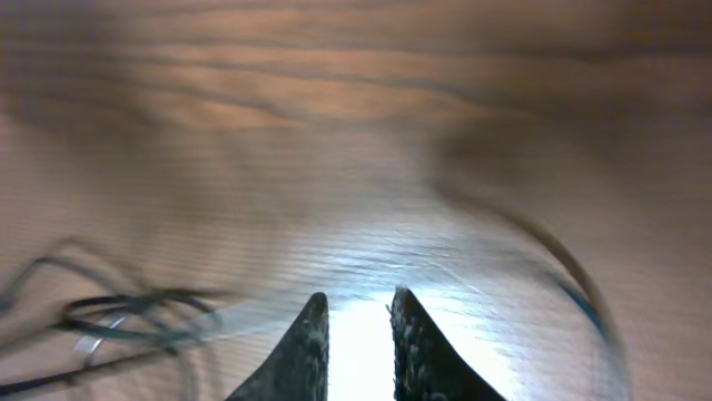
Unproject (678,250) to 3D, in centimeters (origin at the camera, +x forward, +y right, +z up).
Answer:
(12.9, 11.8, -1.8)

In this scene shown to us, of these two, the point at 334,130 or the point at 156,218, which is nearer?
the point at 334,130

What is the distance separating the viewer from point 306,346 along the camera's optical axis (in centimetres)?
7.3

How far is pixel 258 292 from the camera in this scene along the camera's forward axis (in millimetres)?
185

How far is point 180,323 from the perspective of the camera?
20.2cm

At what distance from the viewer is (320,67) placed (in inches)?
6.51

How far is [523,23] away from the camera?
139mm

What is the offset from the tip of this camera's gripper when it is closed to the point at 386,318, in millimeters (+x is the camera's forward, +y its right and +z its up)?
(70, 16, -20)

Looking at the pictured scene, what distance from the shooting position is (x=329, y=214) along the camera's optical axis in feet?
0.556

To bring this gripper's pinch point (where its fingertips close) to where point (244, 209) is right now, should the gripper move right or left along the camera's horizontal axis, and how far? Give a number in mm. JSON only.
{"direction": "left", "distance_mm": 55}

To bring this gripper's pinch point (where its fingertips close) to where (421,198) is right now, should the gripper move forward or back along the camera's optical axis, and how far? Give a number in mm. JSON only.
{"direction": "forward", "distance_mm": 61}

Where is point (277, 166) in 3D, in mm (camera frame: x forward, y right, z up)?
(176, -37, 16)

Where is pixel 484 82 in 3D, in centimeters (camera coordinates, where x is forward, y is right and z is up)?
(14.5, 5.3, 4.7)

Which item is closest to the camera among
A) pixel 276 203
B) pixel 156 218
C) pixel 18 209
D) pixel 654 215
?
pixel 654 215

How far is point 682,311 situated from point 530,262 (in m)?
0.053

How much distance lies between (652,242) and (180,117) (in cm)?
21.9

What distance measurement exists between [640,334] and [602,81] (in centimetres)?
9.6

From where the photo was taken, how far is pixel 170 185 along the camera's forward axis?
0.197 m

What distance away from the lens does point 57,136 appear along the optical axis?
22.1 cm

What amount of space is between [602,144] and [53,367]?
337 millimetres

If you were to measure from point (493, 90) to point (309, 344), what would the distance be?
120mm

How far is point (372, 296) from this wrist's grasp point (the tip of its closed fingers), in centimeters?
7.3

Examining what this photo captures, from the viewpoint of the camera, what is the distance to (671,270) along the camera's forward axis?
5.13 inches

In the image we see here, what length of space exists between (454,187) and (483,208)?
14 mm

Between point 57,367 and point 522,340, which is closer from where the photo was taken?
point 522,340

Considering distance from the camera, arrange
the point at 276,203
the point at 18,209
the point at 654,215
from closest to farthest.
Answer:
the point at 654,215 → the point at 276,203 → the point at 18,209

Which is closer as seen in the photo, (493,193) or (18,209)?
(493,193)
